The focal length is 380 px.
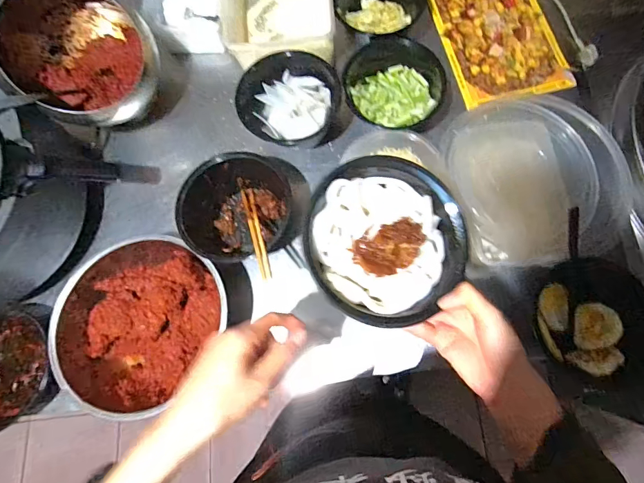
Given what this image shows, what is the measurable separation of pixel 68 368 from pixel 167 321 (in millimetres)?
141

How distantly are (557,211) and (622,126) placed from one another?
30.9cm

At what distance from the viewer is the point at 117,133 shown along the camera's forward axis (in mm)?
745

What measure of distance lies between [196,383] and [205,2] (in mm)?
761

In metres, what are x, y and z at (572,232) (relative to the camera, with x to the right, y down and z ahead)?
(0.351, -0.013, 0.499)

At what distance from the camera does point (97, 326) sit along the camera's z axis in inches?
24.25

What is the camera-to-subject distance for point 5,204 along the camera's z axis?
1.823 ft

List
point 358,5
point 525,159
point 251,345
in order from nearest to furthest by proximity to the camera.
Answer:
point 251,345 → point 525,159 → point 358,5

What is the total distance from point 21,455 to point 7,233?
128.3 centimetres

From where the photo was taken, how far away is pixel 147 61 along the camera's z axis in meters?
0.64

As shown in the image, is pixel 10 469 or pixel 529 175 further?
pixel 10 469

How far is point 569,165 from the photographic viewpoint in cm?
53.8

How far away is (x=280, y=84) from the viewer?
0.66 m

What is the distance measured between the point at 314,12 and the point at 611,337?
786mm

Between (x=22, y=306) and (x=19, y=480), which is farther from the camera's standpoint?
(x=19, y=480)

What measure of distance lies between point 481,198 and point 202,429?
500mm

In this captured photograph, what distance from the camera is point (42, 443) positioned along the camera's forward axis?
1.51 m

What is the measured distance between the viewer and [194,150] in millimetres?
720

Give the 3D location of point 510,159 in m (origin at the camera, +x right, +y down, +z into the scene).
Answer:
(0.305, -0.132, 0.579)

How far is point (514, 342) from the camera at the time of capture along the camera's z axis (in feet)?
1.15

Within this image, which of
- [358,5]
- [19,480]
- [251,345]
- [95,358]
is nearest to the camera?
[251,345]

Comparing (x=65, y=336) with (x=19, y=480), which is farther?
(x=19, y=480)

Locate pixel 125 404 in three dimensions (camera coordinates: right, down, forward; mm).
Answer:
(-262, 218, 585)
